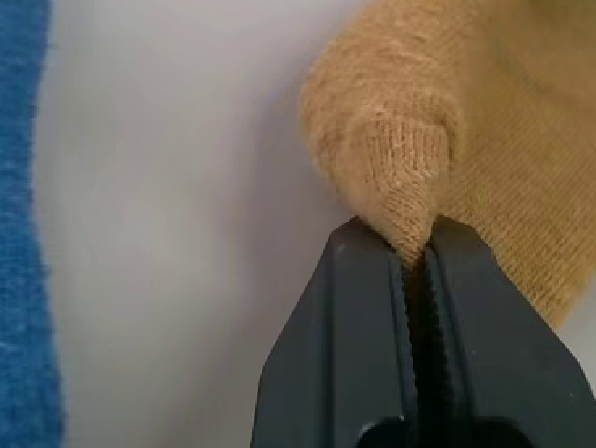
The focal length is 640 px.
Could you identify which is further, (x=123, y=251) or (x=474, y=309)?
(x=123, y=251)

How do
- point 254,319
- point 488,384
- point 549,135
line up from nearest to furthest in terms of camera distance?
point 488,384, point 254,319, point 549,135

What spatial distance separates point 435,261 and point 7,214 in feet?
0.206

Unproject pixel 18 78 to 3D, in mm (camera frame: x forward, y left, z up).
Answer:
(113, 49, 26)

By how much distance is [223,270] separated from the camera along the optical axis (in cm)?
10.4

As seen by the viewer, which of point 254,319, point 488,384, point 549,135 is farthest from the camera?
point 549,135

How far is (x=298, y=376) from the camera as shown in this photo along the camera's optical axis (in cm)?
6.4

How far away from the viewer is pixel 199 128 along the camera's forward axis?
120 millimetres

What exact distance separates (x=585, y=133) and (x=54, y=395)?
0.109 metres

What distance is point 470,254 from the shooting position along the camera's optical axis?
75mm

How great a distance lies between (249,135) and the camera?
0.387ft

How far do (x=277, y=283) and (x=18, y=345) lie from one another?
0.038 metres

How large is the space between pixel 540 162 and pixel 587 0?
0.065 meters

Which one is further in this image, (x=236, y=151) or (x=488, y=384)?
(x=236, y=151)

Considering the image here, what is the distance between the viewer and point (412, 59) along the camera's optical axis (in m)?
0.105

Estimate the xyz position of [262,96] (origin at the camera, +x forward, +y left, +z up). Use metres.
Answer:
(0.123, 0.007, 0.025)

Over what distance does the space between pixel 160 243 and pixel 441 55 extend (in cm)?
5.7

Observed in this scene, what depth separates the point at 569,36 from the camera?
0.491ft

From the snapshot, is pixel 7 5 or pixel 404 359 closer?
pixel 404 359

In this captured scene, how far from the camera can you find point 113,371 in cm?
9.3

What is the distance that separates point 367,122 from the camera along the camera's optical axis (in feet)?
0.311

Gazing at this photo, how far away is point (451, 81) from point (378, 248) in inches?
1.59

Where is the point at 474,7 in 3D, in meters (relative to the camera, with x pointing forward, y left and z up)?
(0.123, -0.035, 0.043)
